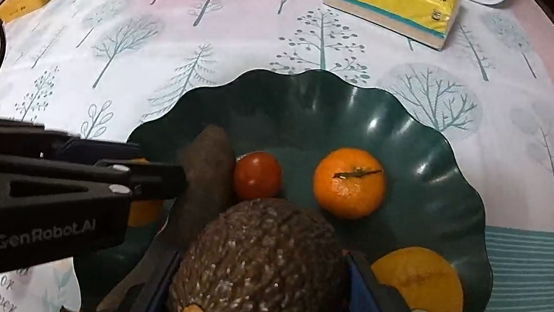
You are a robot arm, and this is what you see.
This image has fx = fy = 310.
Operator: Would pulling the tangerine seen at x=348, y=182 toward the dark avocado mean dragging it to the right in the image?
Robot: no
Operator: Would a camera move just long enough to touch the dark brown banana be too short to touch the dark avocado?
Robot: no
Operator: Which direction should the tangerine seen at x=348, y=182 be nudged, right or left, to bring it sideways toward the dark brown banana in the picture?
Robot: left
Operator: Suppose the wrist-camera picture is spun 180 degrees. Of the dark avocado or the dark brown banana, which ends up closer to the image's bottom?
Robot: the dark brown banana
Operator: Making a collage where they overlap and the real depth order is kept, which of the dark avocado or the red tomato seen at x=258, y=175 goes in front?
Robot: the dark avocado
